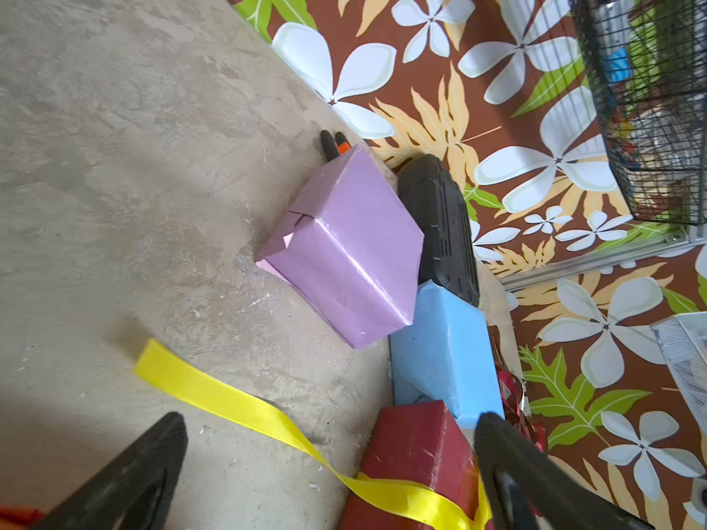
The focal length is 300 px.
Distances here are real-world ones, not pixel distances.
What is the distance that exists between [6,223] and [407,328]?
0.339 meters

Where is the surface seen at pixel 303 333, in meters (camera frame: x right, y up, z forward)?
(-0.048, -0.061, 0.280)

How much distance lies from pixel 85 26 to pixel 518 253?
0.888 metres

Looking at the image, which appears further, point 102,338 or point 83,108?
point 83,108

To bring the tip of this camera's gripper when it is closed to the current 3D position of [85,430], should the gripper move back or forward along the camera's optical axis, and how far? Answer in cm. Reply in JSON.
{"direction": "forward", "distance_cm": 5.4}

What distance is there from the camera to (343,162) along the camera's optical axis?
285 millimetres

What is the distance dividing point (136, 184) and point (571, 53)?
0.535 meters

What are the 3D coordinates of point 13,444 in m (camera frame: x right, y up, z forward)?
(-0.160, -0.079, 0.130)

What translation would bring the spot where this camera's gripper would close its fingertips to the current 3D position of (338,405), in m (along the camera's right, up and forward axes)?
(-0.009, -0.077, 0.191)

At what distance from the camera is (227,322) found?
0.226m

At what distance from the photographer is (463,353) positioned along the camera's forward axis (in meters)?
0.343

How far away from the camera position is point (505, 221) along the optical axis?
27.80 inches

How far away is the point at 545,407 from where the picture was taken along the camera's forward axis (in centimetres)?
76.3

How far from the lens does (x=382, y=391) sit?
0.342m

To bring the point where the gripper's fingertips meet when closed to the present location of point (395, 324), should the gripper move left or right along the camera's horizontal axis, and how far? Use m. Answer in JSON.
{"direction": "right", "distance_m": 0.044}

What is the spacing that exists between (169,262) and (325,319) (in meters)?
0.152

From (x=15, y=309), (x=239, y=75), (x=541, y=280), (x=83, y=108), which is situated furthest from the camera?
(x=541, y=280)

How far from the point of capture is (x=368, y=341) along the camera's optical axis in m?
0.303

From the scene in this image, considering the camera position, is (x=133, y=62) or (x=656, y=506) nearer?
(x=133, y=62)

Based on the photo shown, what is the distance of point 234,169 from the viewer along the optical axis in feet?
0.890

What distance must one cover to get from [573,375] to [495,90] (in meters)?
0.657

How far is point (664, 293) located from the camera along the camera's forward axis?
706mm

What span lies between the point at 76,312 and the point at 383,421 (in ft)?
0.895

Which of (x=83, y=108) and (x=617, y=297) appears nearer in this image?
(x=83, y=108)

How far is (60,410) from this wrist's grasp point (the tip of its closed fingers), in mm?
155

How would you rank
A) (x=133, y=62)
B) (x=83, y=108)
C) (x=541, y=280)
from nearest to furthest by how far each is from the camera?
(x=83, y=108), (x=133, y=62), (x=541, y=280)

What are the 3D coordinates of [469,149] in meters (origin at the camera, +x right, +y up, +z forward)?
(0.204, 0.193, 0.544)
